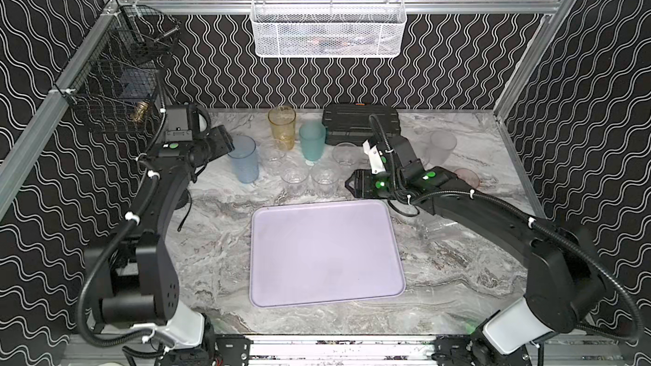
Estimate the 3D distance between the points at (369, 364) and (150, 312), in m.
0.511
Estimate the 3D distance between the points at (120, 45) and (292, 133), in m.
0.552
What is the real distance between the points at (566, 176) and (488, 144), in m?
0.256
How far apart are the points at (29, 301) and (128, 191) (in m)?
0.403
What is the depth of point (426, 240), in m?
0.902
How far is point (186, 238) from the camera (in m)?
0.938
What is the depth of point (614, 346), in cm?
78.1
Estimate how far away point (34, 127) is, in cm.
65.4
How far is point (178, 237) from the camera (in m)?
0.935
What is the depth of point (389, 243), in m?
0.919
